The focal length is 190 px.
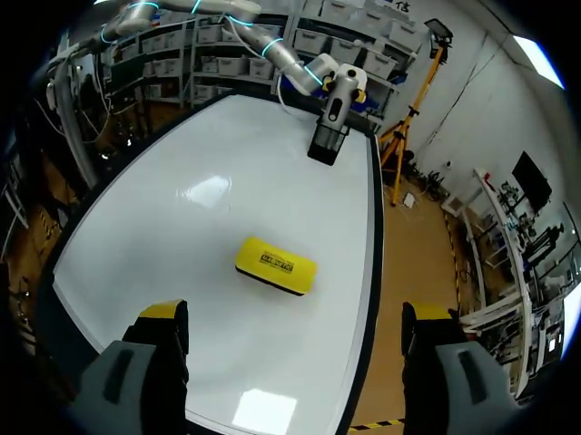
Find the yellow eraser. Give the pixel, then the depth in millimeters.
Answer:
(275,265), 257 millimeters

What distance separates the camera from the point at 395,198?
165.5 centimetres

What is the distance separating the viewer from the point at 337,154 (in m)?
0.459

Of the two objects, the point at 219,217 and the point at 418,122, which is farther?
the point at 418,122

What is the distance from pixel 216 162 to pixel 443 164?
2.906 m

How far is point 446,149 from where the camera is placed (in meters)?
1.866

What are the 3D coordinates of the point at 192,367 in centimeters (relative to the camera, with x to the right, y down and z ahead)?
(-13.2, 18.8, 16.6)

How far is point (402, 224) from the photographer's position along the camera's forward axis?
5.190ft

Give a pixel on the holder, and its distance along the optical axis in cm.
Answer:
(325,145), 44.3 cm

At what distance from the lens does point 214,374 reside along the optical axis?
169mm

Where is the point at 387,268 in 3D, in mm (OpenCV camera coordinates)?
(678, 347, 1269)

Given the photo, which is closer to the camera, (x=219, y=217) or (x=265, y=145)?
(x=219, y=217)

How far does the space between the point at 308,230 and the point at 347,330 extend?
17.9 centimetres

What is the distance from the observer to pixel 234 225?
306mm

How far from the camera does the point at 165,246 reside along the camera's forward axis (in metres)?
0.252

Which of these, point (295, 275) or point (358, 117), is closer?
point (295, 275)

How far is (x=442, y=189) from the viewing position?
2.259m

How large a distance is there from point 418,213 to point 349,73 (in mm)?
1841

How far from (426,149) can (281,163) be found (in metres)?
2.537
